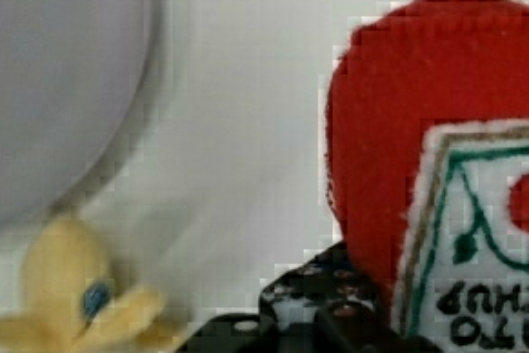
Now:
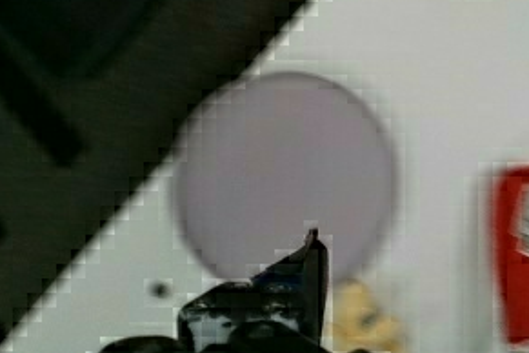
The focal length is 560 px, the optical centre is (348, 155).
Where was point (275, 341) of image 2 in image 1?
on the gripper
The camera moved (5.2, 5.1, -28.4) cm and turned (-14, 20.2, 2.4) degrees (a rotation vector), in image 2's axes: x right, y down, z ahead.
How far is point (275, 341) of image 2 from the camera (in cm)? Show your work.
Same point in image 1: it moves with the camera, so can't triangulate
Estimated depth: about 9.8 cm
